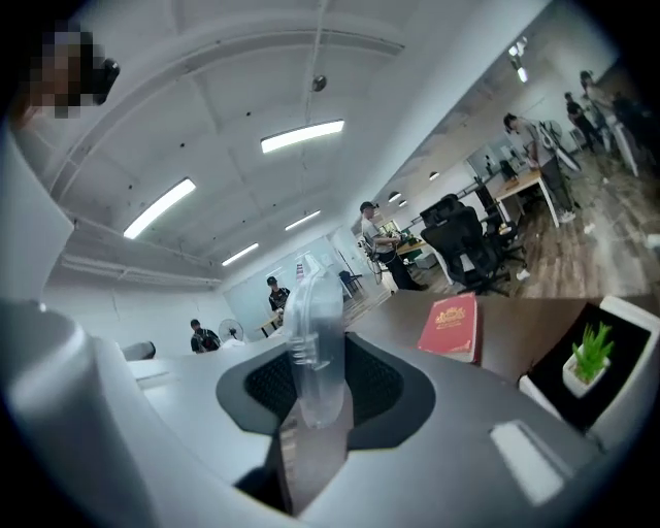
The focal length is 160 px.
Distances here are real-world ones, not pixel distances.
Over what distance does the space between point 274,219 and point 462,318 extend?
5718 millimetres

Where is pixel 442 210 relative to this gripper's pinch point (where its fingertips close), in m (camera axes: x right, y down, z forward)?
(0.903, -0.439, 0.948)

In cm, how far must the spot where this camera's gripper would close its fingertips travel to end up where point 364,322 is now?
93.3

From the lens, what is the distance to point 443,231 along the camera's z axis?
1.146 m

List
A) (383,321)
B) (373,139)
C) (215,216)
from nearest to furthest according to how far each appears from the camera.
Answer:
(383,321) → (373,139) → (215,216)

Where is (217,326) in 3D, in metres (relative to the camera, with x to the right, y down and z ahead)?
(-3.429, 2.034, 3.881)

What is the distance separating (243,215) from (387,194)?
17.109ft

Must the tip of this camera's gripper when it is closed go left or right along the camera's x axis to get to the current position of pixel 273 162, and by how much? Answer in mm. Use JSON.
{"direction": "left", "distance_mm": 1246}

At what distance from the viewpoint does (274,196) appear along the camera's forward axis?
4.221 metres

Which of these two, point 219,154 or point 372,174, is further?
point 372,174

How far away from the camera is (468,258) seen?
1094 mm

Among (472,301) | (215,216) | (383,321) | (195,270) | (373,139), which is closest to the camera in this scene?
(472,301)

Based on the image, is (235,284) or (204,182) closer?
(204,182)

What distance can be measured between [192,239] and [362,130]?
16.926 ft

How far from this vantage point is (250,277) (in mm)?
5147

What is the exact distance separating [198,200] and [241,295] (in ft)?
11.449

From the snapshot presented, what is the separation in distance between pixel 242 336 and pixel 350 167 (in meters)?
5.792

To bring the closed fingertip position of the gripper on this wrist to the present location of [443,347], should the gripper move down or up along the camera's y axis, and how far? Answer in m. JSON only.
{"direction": "down", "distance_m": 0.187}

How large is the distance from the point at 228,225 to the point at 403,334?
16.299 ft

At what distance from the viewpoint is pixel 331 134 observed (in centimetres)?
300.4

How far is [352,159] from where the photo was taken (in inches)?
149.70

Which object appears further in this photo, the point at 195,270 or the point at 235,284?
the point at 235,284

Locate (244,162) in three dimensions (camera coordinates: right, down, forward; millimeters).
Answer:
(-1678, -1901, 2539)

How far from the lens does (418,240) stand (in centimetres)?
227.2

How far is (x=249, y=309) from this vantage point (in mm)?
4904

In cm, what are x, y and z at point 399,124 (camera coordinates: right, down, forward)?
(125.6, -245.8, 216.2)

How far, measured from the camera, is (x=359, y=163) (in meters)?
3.686
